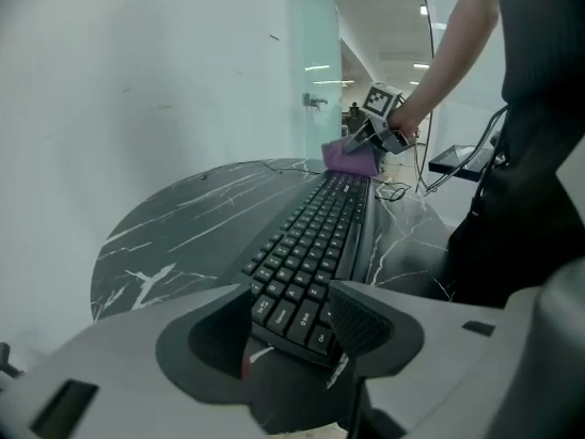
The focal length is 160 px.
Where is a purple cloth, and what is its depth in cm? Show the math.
Pixel: (361, 162)
Opposite edges: (323, 151), (375, 160)
Span in the image = √((375 - 323)² + (160 - 151)²) = 53 px
True span ≈ 14.7 cm
Distance = focal length · true span / span in the image = 160 · 14.7 / 53 = 44.4 cm
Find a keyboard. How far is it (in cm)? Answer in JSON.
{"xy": [318, 242], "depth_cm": 21.0}
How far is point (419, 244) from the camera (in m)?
0.22
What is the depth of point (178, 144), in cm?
50.3
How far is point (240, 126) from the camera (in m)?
0.70
